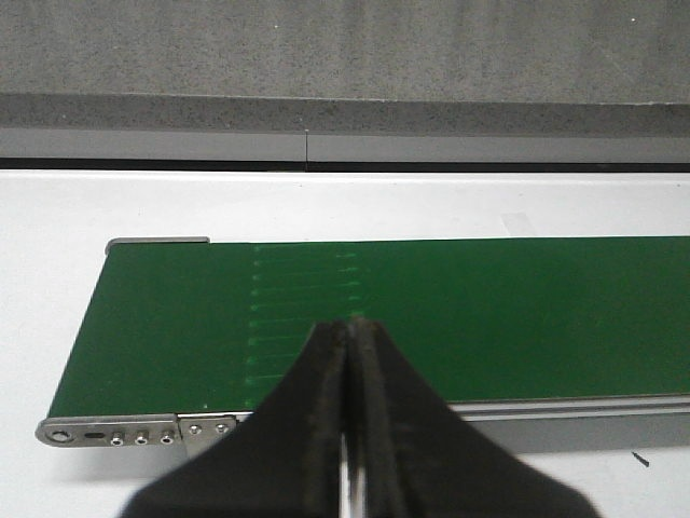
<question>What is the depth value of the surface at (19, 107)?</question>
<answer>0.543 metres</answer>
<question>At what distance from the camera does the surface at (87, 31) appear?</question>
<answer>0.643 metres</answer>
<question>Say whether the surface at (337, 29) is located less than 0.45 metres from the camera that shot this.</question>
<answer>No</answer>
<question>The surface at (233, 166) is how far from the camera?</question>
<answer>0.614 metres</answer>
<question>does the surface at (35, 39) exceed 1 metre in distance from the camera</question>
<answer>No</answer>
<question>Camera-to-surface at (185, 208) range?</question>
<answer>0.559 metres</answer>
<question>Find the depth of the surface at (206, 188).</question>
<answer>0.586 metres</answer>
